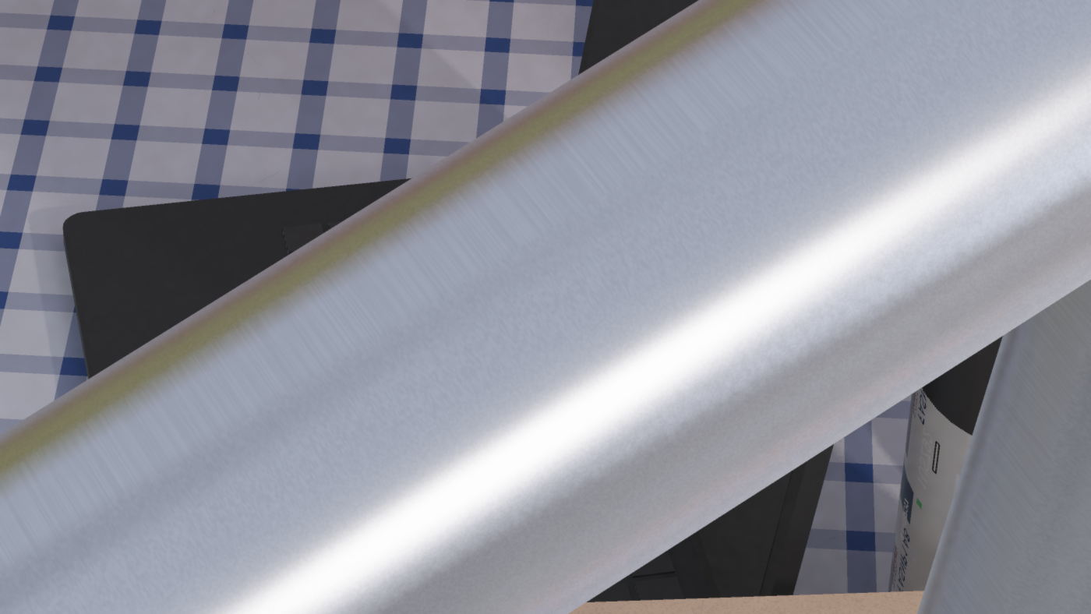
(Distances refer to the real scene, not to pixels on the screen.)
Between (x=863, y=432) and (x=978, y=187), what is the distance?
3.031ft

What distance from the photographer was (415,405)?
0.571m

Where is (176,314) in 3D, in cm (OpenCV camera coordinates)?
(-14.6, 0.3, 152.6)

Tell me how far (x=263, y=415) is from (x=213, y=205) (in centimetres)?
101.5

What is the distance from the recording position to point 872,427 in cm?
150.5

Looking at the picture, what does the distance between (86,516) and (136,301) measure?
0.968 m

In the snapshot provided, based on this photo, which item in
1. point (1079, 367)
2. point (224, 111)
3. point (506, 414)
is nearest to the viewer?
point (506, 414)

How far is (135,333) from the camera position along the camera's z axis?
1.516 m

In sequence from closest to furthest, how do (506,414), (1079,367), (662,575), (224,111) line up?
(506,414), (1079,367), (662,575), (224,111)

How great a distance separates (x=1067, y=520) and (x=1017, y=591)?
21mm

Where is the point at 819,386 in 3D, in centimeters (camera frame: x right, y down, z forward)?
(4.2, 1.2, 58.7)

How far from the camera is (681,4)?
144.4 centimetres

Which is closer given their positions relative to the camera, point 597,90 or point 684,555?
point 597,90

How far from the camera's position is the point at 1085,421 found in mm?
671

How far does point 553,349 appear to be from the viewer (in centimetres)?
57.3

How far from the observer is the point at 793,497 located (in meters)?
1.321

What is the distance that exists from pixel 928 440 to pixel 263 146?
437 mm

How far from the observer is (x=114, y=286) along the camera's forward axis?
153.9 cm

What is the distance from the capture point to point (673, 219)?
0.577m

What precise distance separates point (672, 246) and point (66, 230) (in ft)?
3.325

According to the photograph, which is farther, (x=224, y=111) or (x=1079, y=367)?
(x=224, y=111)

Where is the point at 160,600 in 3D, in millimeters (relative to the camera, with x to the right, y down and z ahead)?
(-56, 43, 565)
